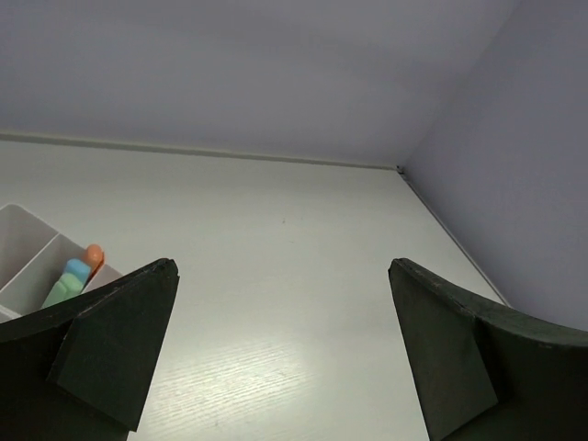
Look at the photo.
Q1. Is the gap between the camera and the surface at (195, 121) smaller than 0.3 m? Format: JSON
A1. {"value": false}

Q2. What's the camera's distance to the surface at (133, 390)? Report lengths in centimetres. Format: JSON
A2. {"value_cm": 11.2}

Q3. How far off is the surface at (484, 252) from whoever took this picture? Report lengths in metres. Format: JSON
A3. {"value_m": 0.884}

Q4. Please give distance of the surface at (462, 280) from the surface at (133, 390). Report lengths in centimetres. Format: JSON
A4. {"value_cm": 79.3}

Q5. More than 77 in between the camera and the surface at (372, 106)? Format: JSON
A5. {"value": false}

